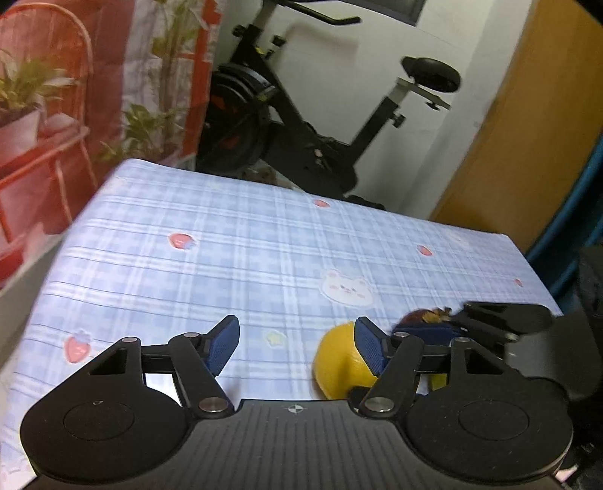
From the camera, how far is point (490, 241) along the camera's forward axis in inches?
21.16

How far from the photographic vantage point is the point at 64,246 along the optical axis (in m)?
0.232

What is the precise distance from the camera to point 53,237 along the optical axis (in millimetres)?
533

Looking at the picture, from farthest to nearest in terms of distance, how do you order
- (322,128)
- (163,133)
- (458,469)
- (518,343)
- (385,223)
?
(322,128) > (163,133) > (385,223) > (518,343) > (458,469)

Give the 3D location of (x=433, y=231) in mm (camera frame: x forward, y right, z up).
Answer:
(473, 254, 41)

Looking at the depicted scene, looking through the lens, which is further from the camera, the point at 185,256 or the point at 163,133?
the point at 163,133

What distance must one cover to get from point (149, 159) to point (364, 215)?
721 mm

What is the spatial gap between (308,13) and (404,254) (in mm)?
1093

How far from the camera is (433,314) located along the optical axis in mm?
233

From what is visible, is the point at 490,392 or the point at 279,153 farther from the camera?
the point at 279,153

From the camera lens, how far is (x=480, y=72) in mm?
767

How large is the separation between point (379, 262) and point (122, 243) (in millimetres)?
308

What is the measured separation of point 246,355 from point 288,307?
2.58 inches

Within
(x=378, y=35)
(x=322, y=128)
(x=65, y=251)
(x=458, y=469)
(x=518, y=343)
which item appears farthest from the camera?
(x=322, y=128)

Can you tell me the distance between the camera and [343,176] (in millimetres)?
1040

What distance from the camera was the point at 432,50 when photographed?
0.838m

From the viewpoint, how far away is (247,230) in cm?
33.0

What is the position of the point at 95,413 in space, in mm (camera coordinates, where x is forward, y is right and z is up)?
(46, -47, -38)

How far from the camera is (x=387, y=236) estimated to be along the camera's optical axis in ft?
1.340

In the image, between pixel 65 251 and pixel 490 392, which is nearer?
pixel 490 392

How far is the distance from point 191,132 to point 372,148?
783 mm

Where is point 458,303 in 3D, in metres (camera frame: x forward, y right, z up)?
(0.338, 0.224, -0.069)

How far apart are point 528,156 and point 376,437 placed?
750 mm
